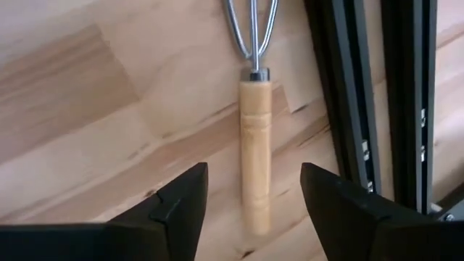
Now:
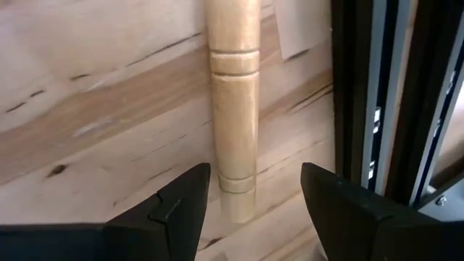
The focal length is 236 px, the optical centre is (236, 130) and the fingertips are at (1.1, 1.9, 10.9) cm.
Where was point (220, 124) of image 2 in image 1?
[245, 159]
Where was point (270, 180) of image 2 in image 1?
[289, 200]
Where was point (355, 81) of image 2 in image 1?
[343, 123]
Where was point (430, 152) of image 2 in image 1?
[423, 174]
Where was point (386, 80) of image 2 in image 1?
[365, 120]
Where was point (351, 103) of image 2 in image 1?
[344, 137]
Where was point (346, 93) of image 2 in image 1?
[339, 130]
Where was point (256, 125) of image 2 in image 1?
[270, 157]
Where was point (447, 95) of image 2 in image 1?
[423, 127]
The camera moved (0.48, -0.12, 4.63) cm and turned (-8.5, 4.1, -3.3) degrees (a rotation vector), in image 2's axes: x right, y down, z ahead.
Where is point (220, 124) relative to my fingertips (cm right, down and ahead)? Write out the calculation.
In image 1: (245, 159)
Lens distortion: small
With the camera's turn undone = (245, 159) rotated by (8.5, -4.1, 3.3) degrees = (227, 124)
Shift in x = 227 − 220 = 7 px, too small to triangulate
Depth by eye ≈ 9.1 cm
Right of the camera = (x − centre x) × depth / focal length = (220 − 236) × 9.1 / 236 = -0.6 cm
Down from the camera = (y − centre y) × depth / focal length = (124 − 130) × 9.1 / 236 = -0.2 cm
Offset = (right, down, depth) − fingertips = (-0.6, -0.2, 9.1) − (1.1, 1.9, 10.9) = (-1.7, -2.1, -1.8) cm
Would closing now pinch that exact spot? no
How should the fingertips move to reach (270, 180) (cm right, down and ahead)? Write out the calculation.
In image 1: (289, 200)
Lens distortion: small
With the camera's turn undone = (289, 200) rotated by (8.5, -4.1, 3.3) degrees = (267, 165)
Shift in y = 165 − 180 = -15 px
Pixels from centre = 165 − 130 = 35 px
Depth = (focal length × move down − pixels from centre × move ahead) / shift = (236 × (-0.12) − 35 × 4.63) / (-15) = (-28.32 − 162.05) / (-15) = -190.37 / (-15) = 12.7 cm
Right of the camera = (x − centre x) × depth / focal length = (270 − 236) × 12.7 / 236 = 1.8 cm
Down from the camera = (y − centre y) × depth / focal length = (180 − 130) × 12.7 / 236 = 2.7 cm
Offset = (right, down, depth) − fingertips = (1.8, 2.7, 12.7) − (1.1, 1.9, 10.9) = (0.7, 0.8, 1.8) cm
Would closing now pinch that exact spot? maybe
